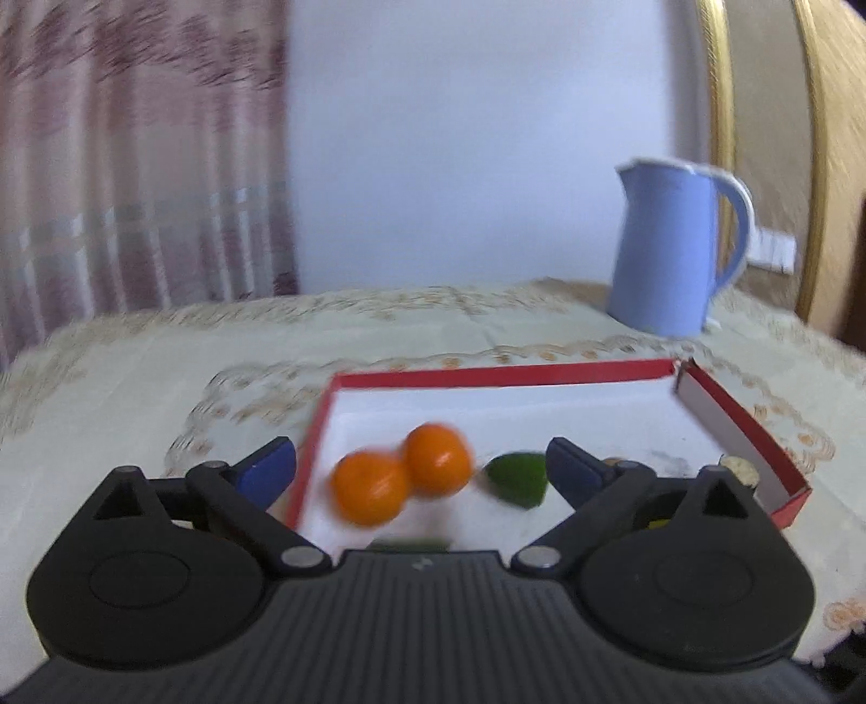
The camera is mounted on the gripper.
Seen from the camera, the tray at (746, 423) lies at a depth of 0.234 metres.
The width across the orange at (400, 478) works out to 0.044 metres.
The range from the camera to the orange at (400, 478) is 0.205 metres.
